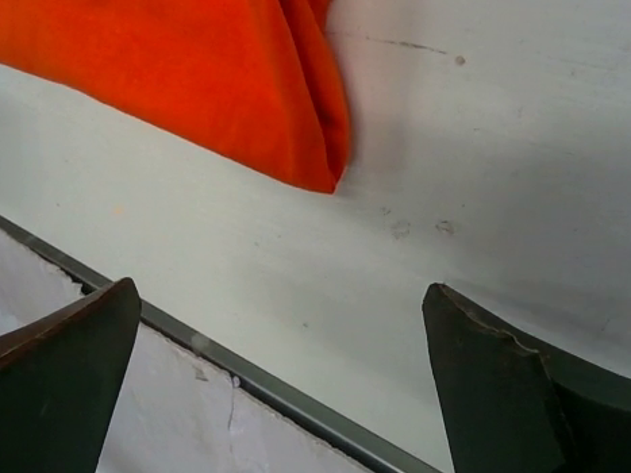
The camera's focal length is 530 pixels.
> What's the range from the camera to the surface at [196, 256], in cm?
23.9cm
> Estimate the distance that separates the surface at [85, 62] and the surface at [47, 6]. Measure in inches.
0.9in
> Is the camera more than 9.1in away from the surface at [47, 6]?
no
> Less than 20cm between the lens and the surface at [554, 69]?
yes
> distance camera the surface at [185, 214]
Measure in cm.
22.8cm
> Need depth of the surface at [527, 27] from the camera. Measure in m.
0.121m
